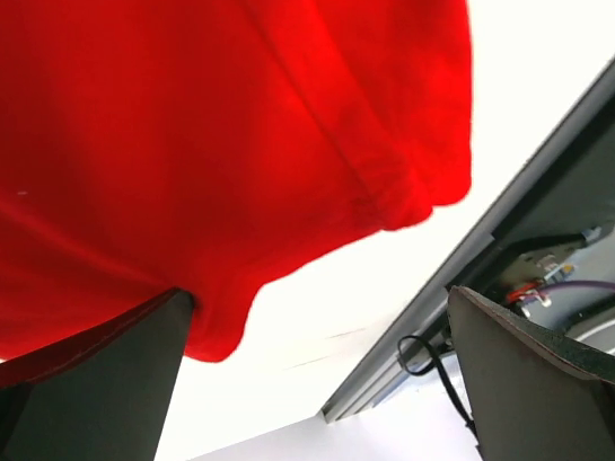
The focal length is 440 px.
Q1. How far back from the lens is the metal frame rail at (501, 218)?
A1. About 25.6 cm.

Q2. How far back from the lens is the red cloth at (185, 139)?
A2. About 11.0 cm.

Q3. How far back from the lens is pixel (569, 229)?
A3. About 28.0 cm.

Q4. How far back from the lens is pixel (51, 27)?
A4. About 8.3 cm.

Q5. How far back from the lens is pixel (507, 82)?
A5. About 14.5 cm.

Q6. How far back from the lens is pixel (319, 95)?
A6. About 11.6 cm.

